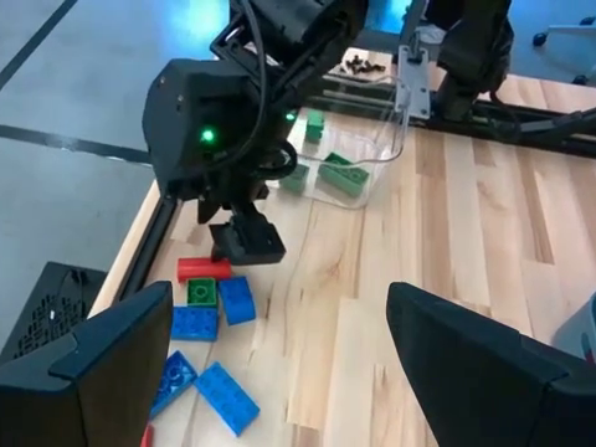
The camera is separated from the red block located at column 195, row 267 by 46.0 centimeters.
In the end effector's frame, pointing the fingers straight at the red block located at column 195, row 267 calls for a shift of 6.7 centimeters to the left and 14.5 centimeters down.
